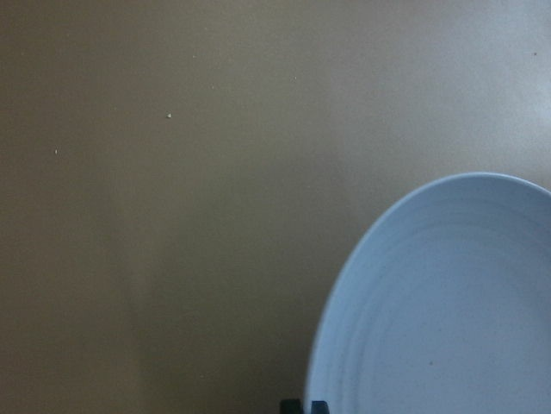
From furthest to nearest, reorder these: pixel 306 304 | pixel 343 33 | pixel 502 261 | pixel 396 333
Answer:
1. pixel 343 33
2. pixel 306 304
3. pixel 502 261
4. pixel 396 333

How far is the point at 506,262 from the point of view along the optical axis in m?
0.215

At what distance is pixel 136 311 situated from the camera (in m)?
0.215

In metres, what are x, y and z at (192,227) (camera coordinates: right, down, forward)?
(-0.049, 0.010, 0.234)

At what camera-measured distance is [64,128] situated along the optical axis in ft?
0.725

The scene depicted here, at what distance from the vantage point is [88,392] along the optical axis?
0.656 feet

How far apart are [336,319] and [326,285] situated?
0.078m

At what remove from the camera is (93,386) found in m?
0.201

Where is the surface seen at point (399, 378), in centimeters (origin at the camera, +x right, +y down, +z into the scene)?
(5.9, 8.0, 18.9)

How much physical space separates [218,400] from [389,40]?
0.926 feet

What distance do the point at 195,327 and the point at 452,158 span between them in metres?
0.228

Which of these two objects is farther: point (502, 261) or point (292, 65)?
point (292, 65)

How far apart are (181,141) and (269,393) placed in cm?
15.7

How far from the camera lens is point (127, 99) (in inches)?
9.29

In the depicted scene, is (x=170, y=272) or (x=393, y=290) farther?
(x=170, y=272)

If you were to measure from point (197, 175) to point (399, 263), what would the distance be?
12.6cm

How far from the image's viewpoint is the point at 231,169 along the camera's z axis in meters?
0.249

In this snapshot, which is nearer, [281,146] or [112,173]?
[112,173]

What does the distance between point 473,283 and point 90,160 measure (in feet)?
0.710

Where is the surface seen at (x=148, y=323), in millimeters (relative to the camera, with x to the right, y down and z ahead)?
(-69, 61, 216)

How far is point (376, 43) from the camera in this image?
1.015 feet

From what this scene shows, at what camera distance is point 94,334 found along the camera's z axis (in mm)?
206

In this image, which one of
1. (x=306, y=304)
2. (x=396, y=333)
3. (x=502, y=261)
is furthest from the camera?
(x=306, y=304)
